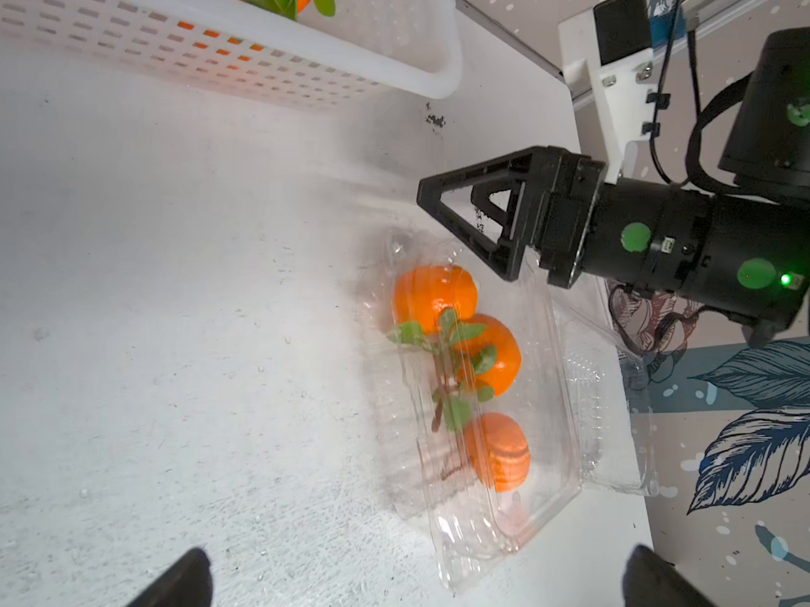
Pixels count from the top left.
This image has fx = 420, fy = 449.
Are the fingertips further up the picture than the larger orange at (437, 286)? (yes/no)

no

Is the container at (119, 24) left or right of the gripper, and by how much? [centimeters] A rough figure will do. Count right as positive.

-12

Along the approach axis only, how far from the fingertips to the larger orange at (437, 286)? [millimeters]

220

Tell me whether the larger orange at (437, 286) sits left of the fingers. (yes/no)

no

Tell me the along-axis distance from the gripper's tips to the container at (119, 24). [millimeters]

149

